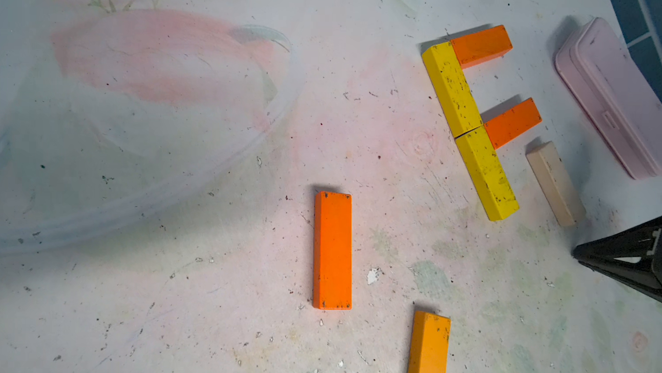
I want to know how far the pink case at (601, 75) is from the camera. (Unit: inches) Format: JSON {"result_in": 14.0}
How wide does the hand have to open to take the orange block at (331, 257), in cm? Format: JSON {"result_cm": 3.1}
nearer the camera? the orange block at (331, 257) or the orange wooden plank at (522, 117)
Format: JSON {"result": "orange block"}
